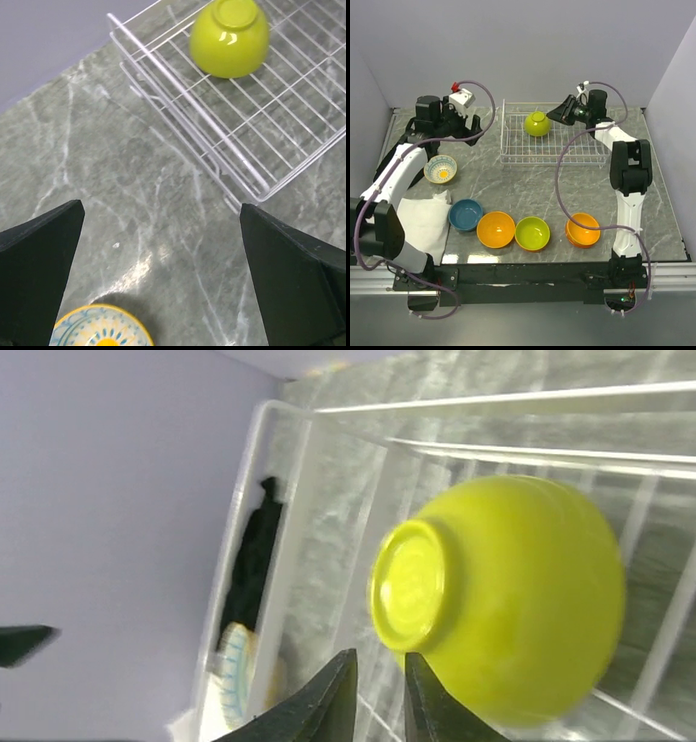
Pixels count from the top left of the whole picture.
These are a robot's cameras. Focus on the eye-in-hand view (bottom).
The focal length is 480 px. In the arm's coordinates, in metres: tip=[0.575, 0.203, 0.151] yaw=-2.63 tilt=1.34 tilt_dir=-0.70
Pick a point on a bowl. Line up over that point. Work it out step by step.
Bowl: pixel (519, 592)
Spot straight below the gripper: (465, 669)
Offset right in the picture ~ 0.025 m
Offset up in the picture ~ 0.023 m
Picture right, in the arm's axes = (cos(yaw), sin(yaw)) = (cos(-2.63), sin(-2.63)) = (-0.872, -0.490)
Picture up, in the arm's axes = (-sin(yaw), cos(yaw)) = (0.490, -0.872)
Move = offset right * picture right + offset up * picture up = 0.025 * (-0.872, -0.490) + 0.023 * (0.490, -0.872) = (-0.011, -0.032) m
Goal = tip + move = (0.575, 0.203) + (-0.011, -0.032) = (0.564, 0.171) m
Length of the move = sqrt((-0.011)**2 + (-0.032)**2) = 0.034 m
Already lined up (within 0.02 m)? 0.034 >= 0.02, so no
